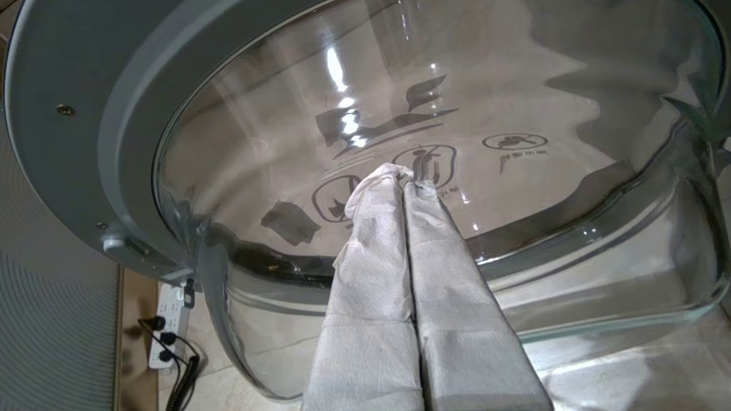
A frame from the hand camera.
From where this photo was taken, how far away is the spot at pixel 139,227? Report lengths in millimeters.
334 mm
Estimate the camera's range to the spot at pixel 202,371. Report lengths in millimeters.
1096 mm
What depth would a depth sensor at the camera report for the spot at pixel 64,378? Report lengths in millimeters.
1057 mm
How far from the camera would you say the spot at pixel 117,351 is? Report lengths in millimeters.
1197 mm
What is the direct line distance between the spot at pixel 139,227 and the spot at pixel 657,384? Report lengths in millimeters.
753 mm
